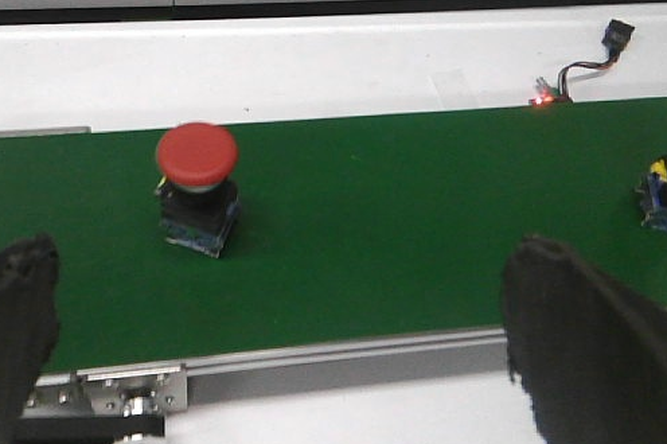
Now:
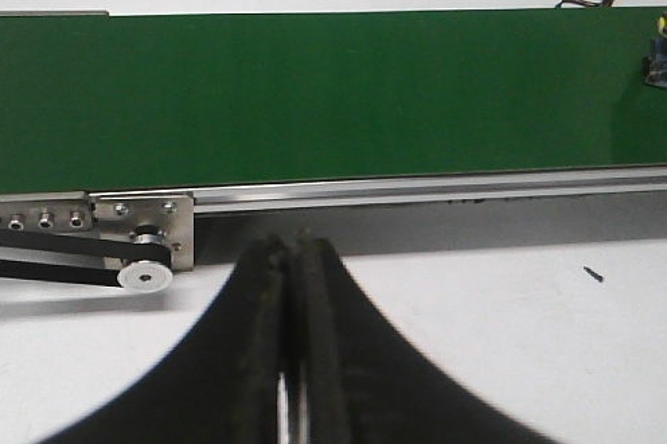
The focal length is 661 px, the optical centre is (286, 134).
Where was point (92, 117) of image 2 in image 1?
[74, 274]
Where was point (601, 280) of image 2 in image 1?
hidden
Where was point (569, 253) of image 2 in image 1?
hidden
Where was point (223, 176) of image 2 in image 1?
[216, 349]
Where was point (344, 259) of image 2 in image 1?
[342, 394]
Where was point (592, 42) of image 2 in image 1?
[601, 146]
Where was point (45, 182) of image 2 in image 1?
hidden
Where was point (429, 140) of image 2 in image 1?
[432, 288]
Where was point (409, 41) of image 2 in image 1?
[409, 151]
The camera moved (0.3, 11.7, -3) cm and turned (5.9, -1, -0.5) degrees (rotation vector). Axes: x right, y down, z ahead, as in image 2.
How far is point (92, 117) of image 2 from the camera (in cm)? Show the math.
Match in image 1: (74, 274)
Lens distortion: small
With the camera's turn undone = (74, 274) rotated by (-5.9, 1, 0.5) degrees = (79, 344)
Parallax in y = 344 - 117 = 227 px
Pixels from centre = 344 - 134 = 210 px
Depth = (focal length * move down - pixels from centre * move ahead) / parallax = (661 * 11.7 - 210 * (-3)) / 227 = (7733.7 - (-630)) / 227 = 8363.7 / 227 = 36.8 cm
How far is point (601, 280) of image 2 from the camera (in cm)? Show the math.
Match in image 1: hidden, so can't triangulate
Depth: about 40.8 cm
